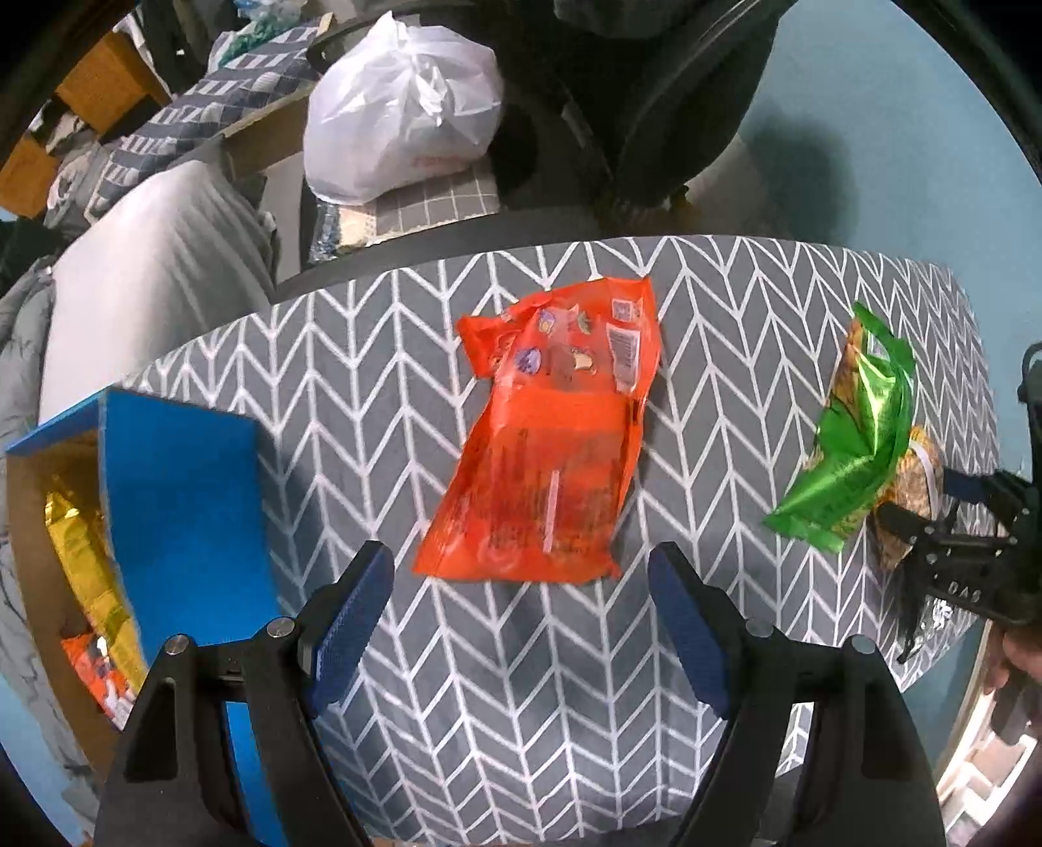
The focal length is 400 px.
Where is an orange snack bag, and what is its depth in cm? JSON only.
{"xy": [548, 450], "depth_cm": 15.8}
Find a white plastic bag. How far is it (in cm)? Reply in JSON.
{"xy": [398, 111], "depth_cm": 29.8}
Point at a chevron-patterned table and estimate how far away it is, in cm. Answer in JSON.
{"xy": [365, 365], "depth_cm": 19.7}
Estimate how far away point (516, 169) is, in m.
0.438
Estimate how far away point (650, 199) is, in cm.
49.0
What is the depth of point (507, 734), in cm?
18.0
